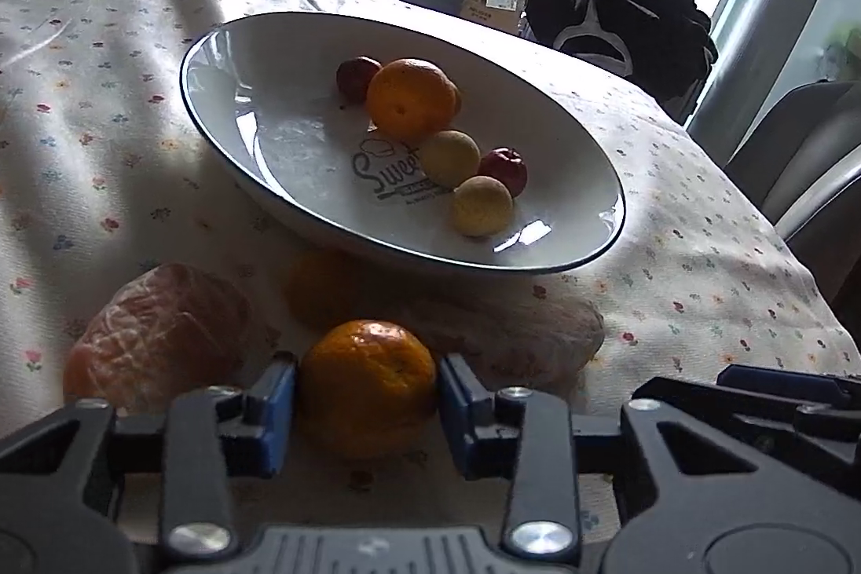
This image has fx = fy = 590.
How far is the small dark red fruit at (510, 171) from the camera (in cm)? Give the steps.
True span ~ 2.4 cm
Edges: (484, 154), (526, 182)
Apparent span = sqrt((526 - 484)**2 + (182 - 154)**2) = 50 px
Depth = focal length * true span / apparent span = 590 * 2.4 / 50 = 28.3 cm
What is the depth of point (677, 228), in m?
0.325
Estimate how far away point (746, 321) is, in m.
0.273
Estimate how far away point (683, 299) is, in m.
0.270
